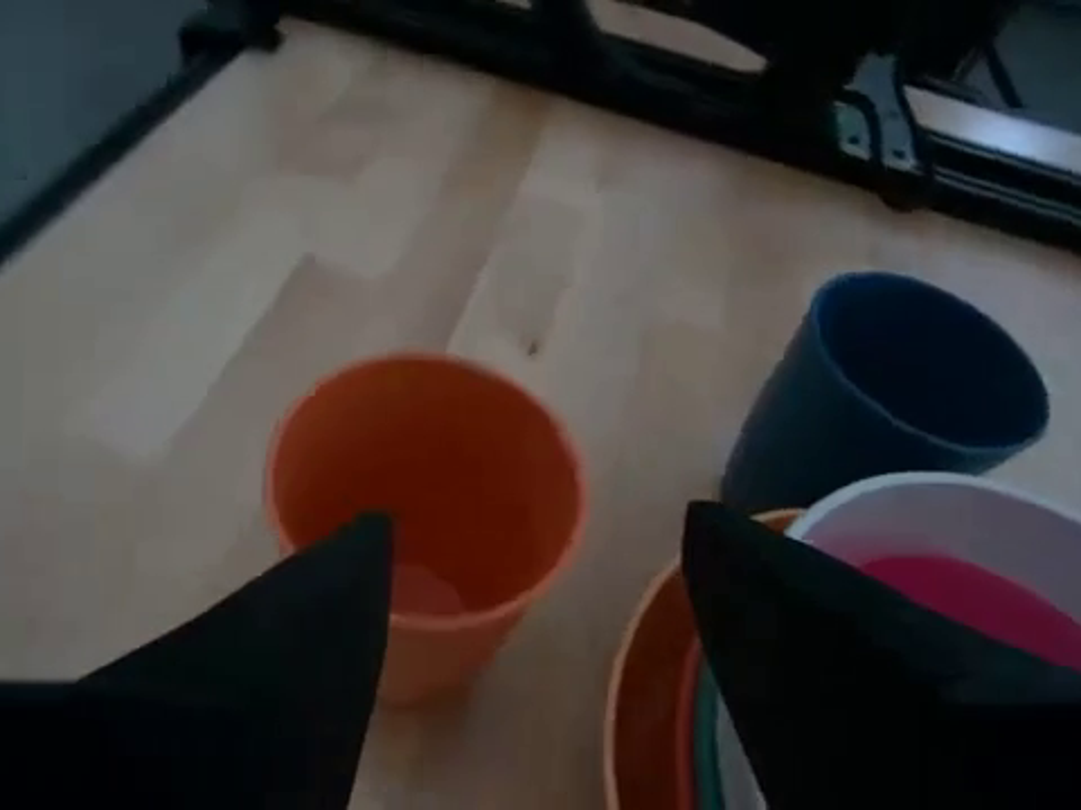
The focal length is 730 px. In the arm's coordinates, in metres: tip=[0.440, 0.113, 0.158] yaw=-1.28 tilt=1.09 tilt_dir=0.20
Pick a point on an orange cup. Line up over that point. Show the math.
Orange cup: at (417, 439)
Spot straight below the gripper: (417, 796)
Error right in the image ≈ -0.013 m
Error up in the image ≈ 0.083 m
Image right, in the arm's axes = (cos(yaw), sin(yaw)) = (cos(-1.28), sin(-1.28)) = (0.287, -0.958)
Image up, in the arm's axes = (-sin(yaw), cos(yaw)) = (0.958, 0.287)
Move = error right × image right + error up × image up = -0.013 × (0.287, -0.958) + 0.083 × (0.958, 0.287) = (0.076, 0.036) m
Target = tip + move = (0.440, 0.113) + (0.076, 0.036) = (0.516, 0.149) m
Length of the move = √(0.076² + 0.036²) = 0.084 m
Already lined up (within 0.02 m)? 0.084 ≥ 0.02, so no
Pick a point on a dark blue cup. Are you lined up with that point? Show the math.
Dark blue cup: at (901, 390)
Spot straight below the gripper: (417, 796)
Error right in the image ≈ 0.168 m
Error up in the image ≈ 0.127 m
Image right, in the arm's axes = (cos(yaw), sin(yaw)) = (cos(-1.28), sin(-1.28)) = (0.287, -0.958)
Image up, in the arm's axes = (-sin(yaw), cos(yaw)) = (0.958, 0.287)
Move = error right × image right + error up × image up = 0.168 × (0.287, -0.958) + 0.127 × (0.958, 0.287) = (0.170, -0.124) m
Target = tip + move = (0.440, 0.113) + (0.170, -0.124) = (0.610, -0.011) m
Length of the move = √(0.170² + (-0.124)²) = 0.210 m
Lined up (within 0.02 m)? 0.210 ≥ 0.02, so no
